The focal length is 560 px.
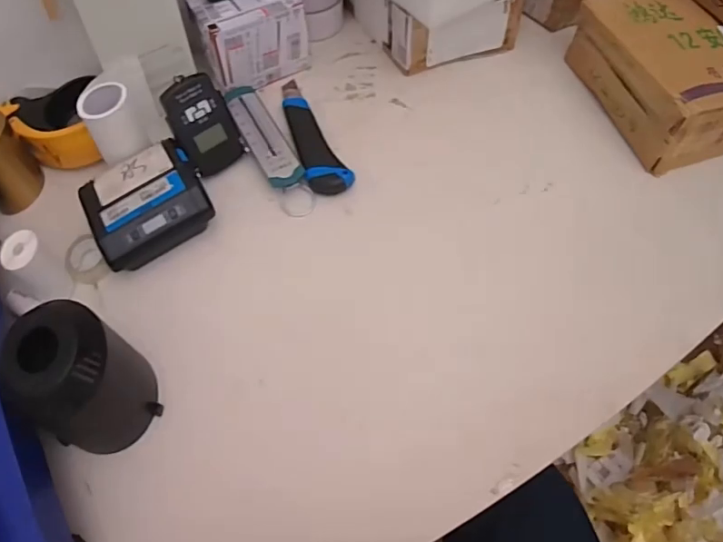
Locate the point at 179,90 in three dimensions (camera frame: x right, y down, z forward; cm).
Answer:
(-16.8, -17.0, 48.2)

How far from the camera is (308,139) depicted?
0.547 m

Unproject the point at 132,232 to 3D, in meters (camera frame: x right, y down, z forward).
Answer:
(-0.199, -0.035, 0.460)

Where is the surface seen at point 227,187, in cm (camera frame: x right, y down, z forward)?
(-13.1, -8.3, 53.3)

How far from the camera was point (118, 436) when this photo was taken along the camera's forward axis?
41.5cm

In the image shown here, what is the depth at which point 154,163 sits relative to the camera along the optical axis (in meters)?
0.484

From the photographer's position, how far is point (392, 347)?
46.1 centimetres

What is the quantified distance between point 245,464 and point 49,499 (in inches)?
6.25

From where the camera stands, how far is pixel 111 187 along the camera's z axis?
476 mm

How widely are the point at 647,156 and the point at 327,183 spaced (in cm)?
34.1

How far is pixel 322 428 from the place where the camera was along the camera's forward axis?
434mm

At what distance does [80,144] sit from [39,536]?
0.377m

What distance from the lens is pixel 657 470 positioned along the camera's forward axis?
937 millimetres

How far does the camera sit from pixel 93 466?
407 millimetres

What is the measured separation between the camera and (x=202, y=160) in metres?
0.517

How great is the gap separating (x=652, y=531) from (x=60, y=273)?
1.073 meters
